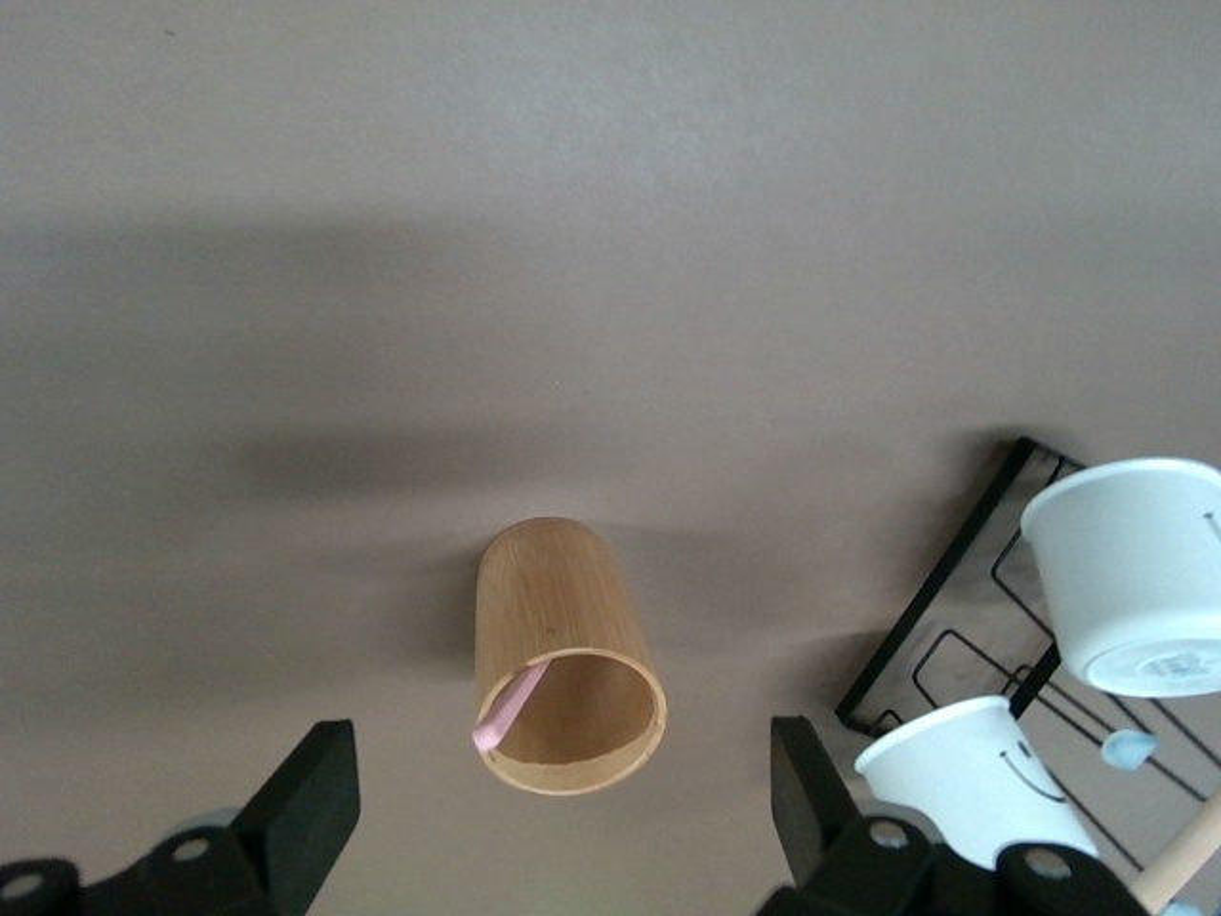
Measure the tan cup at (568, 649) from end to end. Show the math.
Real size: about 14.3 cm
Edges: (565, 519), (573, 793)
Apparent size = sqrt((573 - 565)^2 + (793 - 519)^2) = 274 px
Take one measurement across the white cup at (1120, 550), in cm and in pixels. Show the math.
Real size: about 11.3 cm
Edges: (1120, 462), (1120, 693)
Apparent size = 693 - 462 = 231 px
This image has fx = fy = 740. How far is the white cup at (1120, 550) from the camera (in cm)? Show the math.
Depth = focal length * real size / apparent size = 740 * 11.3 / 231 = 36.2 cm
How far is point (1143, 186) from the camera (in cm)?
40.5
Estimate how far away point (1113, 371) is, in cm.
44.6
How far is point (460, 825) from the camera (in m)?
0.491
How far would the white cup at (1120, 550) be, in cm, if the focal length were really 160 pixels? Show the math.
Depth = focal length * real size / apparent size = 160 * 11.3 / 231 = 7.8 cm
